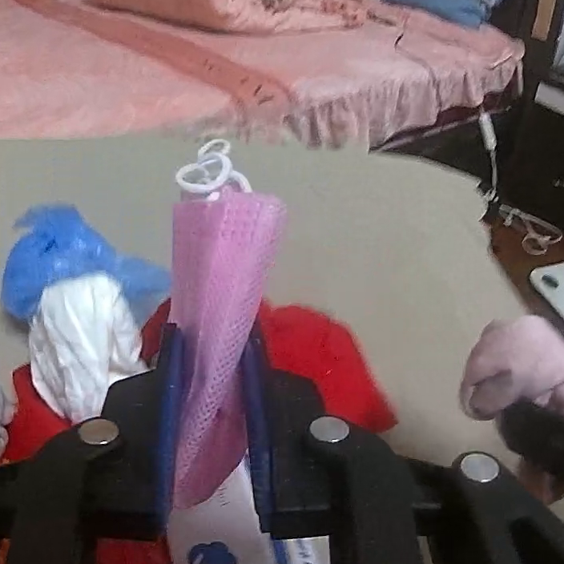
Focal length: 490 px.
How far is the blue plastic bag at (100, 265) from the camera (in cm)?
26.9
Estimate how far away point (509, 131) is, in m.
1.370
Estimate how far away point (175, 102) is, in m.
0.744
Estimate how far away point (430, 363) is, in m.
0.252
